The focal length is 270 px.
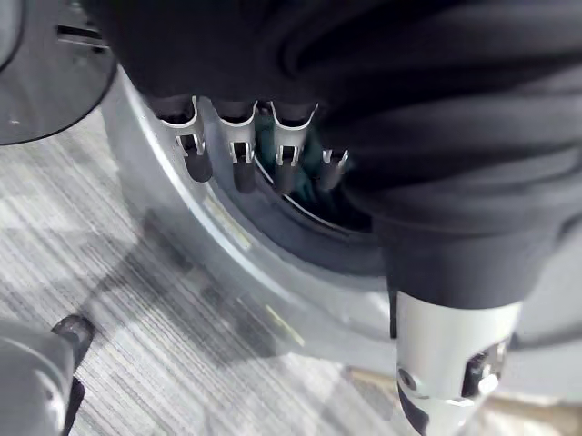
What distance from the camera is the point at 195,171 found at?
0.16 metres

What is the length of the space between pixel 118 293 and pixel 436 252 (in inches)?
24.05

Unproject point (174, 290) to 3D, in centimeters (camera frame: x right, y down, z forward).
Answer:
(-25.6, 13.1, 56.7)

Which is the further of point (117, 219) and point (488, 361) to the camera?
point (117, 219)

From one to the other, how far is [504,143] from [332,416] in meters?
0.77

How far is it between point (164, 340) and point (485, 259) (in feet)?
2.01

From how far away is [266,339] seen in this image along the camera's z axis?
2.062 ft

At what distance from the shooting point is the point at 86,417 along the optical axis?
0.47 metres

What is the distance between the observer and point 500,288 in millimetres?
67

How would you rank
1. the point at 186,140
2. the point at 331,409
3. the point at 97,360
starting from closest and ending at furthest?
the point at 186,140 < the point at 97,360 < the point at 331,409

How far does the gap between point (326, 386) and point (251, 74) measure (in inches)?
29.11

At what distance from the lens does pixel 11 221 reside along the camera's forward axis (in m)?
0.49

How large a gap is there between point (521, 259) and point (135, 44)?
10.6 cm

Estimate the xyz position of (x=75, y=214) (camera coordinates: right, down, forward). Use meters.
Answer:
(-0.428, -0.022, 0.528)

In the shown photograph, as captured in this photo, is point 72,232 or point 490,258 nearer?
point 490,258

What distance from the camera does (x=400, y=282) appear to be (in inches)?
3.07

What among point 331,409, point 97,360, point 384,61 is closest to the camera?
point 384,61

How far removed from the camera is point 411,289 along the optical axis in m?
0.08

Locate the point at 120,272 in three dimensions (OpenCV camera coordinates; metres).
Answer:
(-0.346, 0.091, 0.537)

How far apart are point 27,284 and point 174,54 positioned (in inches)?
24.56

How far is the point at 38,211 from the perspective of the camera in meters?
0.51

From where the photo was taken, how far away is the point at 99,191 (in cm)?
55.0

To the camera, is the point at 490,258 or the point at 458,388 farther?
the point at 458,388
